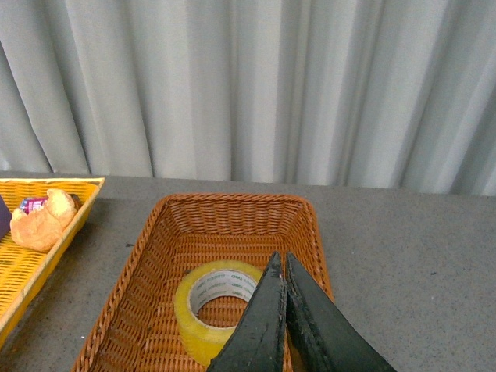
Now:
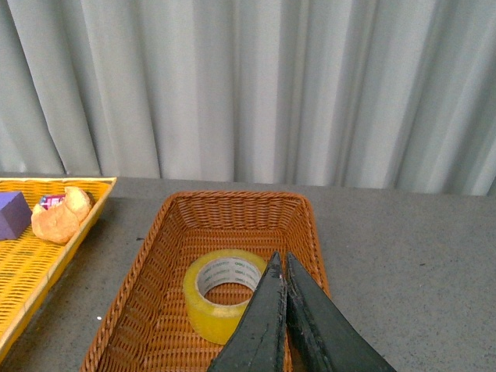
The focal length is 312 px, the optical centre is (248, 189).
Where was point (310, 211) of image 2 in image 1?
[313, 216]
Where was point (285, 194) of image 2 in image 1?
[286, 197]
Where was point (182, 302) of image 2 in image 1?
[174, 318]
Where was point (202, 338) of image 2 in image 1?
[195, 362]
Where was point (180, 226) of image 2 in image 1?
[172, 231]
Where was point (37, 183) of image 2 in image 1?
[19, 184]
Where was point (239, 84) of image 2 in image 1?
[236, 77]
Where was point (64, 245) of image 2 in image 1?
[46, 252]
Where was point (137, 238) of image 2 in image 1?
[127, 244]
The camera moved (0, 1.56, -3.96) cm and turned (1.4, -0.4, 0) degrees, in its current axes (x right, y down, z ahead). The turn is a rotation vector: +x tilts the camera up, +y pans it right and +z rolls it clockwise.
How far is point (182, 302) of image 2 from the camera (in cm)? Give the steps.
Same point in image 1: (174, 318)
Lens distortion: small
Without the rotation = (174, 318) rotated by (-1.4, 0.4, 0) degrees = (176, 327)
Disparity in y = 327 - 302 = 25 px
Pixels from centre = 327 - 189 = 138 px
Depth = (focal length · move down - pixels from centre · move ahead) / disparity = (312 · 1.56 - 138 · (-3.96)) / 25 = (486.72 - (-546.48)) / 25 = 1033.2 / 25 = 41.3 cm
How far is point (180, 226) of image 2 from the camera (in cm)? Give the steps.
Same point in image 1: (172, 231)
Lens distortion: small
Without the rotation = (172, 231) rotated by (-1.4, 0.4, 0) degrees = (174, 239)
Disparity in y = 239 - 226 = 13 px
Pixels from centre = 239 - 189 = 50 px
Depth = (focal length · move down - pixels from centre · move ahead) / disparity = (312 · 1.56 - 50 · (-3.96)) / 13 = (486.72 - (-198)) / 13 = 684.72 / 13 = 52.7 cm
